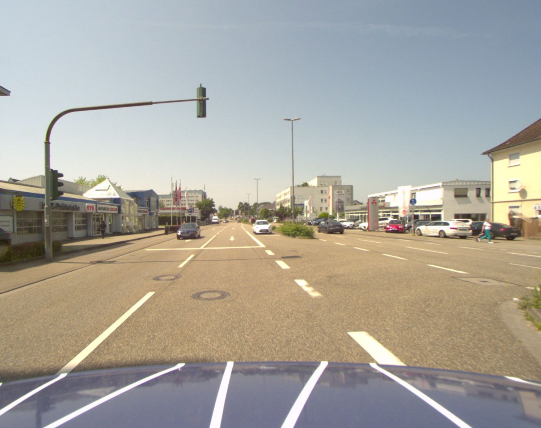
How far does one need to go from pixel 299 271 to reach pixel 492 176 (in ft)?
125

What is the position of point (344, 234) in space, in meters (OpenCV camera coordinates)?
(7.43, 2.19, 31.08)

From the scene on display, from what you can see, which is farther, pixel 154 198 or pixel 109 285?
pixel 154 198

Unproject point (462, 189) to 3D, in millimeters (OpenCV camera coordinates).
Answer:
(26974, -3481, 44992)

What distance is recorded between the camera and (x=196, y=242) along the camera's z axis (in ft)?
66.1

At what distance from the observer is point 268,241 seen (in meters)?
18.9

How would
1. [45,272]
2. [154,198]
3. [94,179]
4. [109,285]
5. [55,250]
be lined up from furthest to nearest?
1. [94,179]
2. [154,198]
3. [55,250]
4. [45,272]
5. [109,285]

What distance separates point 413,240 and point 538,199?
17544 mm

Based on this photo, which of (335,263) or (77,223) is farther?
(77,223)

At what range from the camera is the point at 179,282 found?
23.5 feet

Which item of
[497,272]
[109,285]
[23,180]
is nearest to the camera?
[109,285]

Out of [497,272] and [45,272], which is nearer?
[45,272]

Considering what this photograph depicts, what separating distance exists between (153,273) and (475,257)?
13528 mm

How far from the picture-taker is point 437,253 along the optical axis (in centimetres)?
1462

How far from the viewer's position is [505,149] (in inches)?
1391

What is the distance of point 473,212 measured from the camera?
45123 mm

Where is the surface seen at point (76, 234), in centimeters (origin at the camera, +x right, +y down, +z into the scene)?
(-1892, 194, 2430)

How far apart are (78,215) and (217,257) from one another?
76.7 feet

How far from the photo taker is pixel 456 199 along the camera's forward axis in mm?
44809

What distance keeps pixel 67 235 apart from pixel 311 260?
23409 mm

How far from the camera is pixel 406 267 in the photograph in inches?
401

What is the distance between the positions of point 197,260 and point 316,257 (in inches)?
194

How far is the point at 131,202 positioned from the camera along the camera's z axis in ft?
119
